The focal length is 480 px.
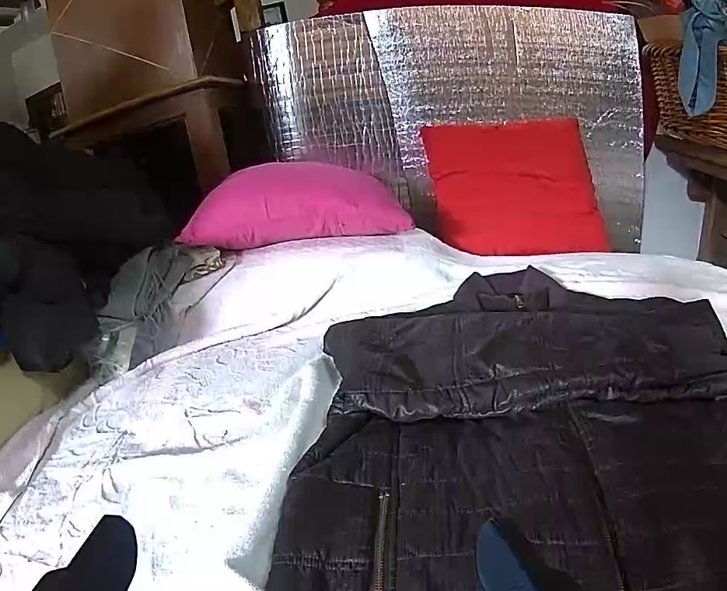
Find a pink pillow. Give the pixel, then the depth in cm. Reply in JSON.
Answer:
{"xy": [298, 203], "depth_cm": 79.8}

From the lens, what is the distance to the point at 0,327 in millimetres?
513

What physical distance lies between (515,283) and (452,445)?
0.396 metres

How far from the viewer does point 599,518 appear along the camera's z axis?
29.2 cm

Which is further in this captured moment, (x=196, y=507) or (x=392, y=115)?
(x=392, y=115)

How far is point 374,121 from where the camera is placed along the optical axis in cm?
118.6

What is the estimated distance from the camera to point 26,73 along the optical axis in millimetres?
3994

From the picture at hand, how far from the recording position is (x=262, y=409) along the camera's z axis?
51.0cm

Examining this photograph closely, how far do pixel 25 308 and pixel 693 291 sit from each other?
104.5 centimetres

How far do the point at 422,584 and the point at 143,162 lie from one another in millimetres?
1077

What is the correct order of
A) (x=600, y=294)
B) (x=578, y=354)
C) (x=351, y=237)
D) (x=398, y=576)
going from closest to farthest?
(x=398, y=576), (x=578, y=354), (x=600, y=294), (x=351, y=237)

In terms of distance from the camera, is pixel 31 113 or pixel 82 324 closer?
pixel 82 324

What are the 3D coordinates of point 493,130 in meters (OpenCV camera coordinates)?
(0.330, -0.424, 1.130)

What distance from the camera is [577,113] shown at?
1.103 meters

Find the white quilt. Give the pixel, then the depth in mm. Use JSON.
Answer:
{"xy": [166, 417], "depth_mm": 536}

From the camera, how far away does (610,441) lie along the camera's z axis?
37.2 cm

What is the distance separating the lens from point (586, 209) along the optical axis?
1020 millimetres

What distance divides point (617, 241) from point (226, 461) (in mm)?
1199

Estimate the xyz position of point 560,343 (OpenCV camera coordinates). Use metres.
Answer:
(0.211, 0.043, 0.481)

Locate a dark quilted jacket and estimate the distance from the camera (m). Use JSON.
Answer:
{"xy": [563, 503], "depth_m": 0.312}
